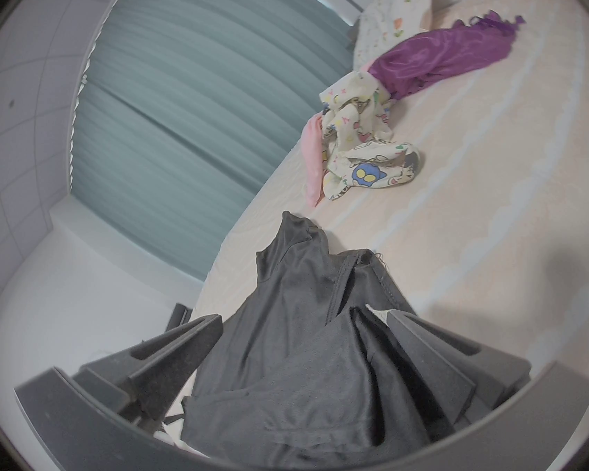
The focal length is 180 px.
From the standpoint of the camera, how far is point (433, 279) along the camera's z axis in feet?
0.36

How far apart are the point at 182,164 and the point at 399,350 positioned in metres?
1.96

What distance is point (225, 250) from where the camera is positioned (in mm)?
1192

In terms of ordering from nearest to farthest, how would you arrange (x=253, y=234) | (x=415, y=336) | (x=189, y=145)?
(x=415, y=336) → (x=253, y=234) → (x=189, y=145)

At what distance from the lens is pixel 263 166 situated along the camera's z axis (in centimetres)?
155.8

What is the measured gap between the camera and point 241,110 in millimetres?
1259

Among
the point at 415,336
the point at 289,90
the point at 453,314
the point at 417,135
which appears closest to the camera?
the point at 415,336

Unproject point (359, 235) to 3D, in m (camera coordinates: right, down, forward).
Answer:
(0.075, 0.000, 0.200)

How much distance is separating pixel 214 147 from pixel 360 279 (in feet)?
5.59

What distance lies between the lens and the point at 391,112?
0.27 metres

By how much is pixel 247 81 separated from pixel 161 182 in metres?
1.29

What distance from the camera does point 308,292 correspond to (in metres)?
0.21

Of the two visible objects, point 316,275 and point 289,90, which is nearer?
point 316,275

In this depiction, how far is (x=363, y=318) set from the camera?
135 millimetres

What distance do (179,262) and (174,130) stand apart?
5.545 ft

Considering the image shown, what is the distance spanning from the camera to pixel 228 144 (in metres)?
1.43

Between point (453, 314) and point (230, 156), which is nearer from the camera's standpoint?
point (453, 314)

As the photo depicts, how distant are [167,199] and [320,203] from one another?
6.505 feet

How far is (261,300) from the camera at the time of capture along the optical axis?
29.4 cm

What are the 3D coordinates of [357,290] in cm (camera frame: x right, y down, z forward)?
(5.7, 5.1, 15.6)

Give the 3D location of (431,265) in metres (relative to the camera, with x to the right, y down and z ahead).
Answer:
(0.103, 0.024, 0.115)

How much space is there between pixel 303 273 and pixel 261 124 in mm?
1504

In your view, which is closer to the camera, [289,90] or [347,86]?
[347,86]
